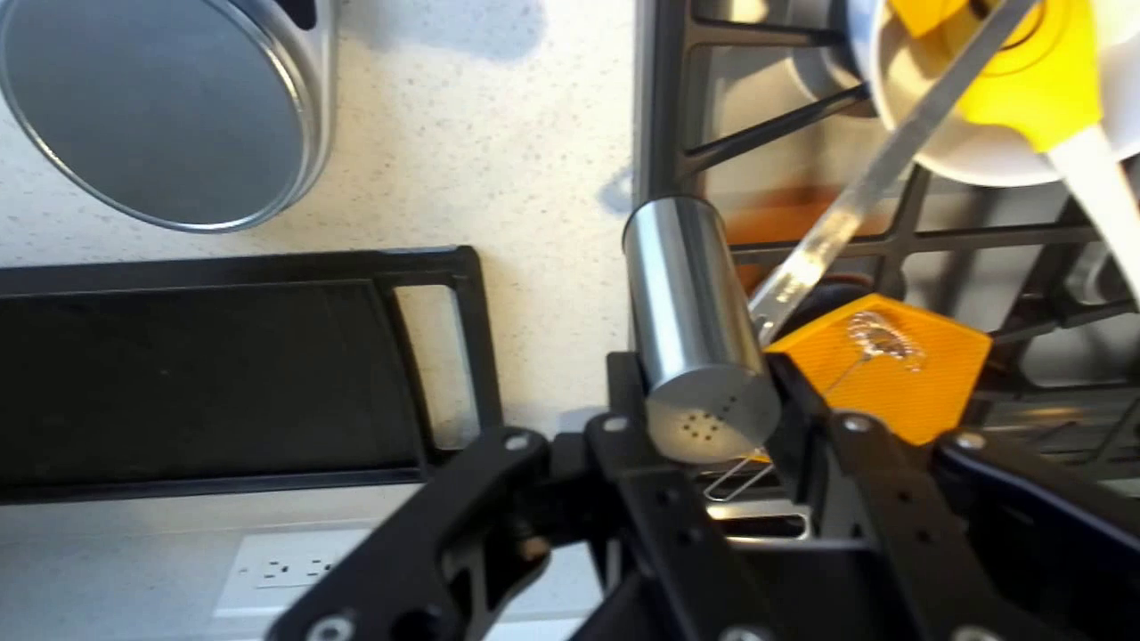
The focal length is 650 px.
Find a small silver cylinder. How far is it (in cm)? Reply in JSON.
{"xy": [681, 294], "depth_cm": 16.2}
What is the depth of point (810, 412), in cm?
13.4
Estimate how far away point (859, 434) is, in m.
0.122
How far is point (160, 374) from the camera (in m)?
0.468
